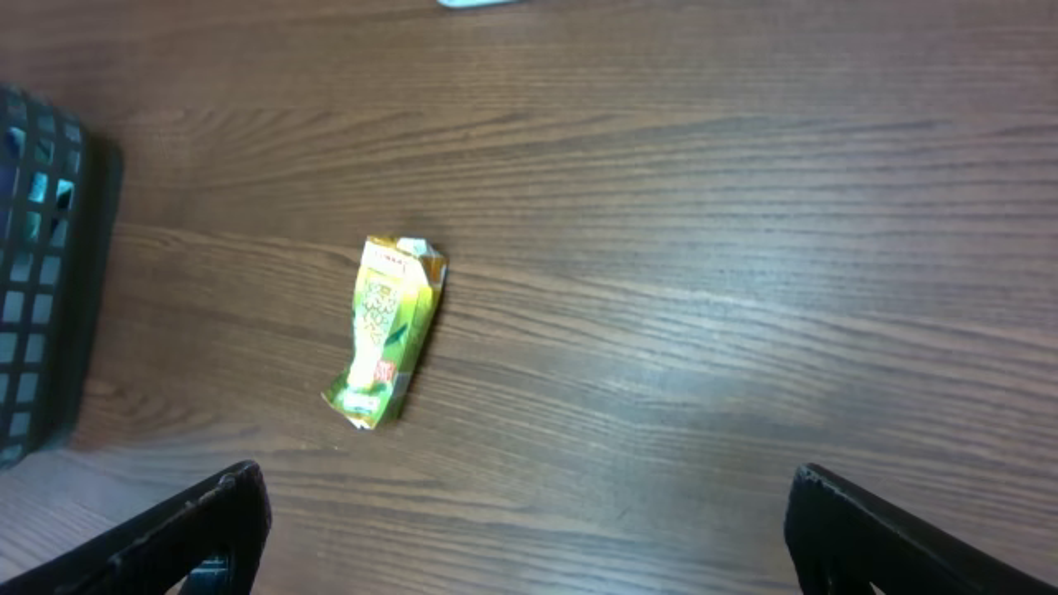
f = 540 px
Tip to tip, the packet measures about 6 inches.
The packet is approximately 2 inches in width.
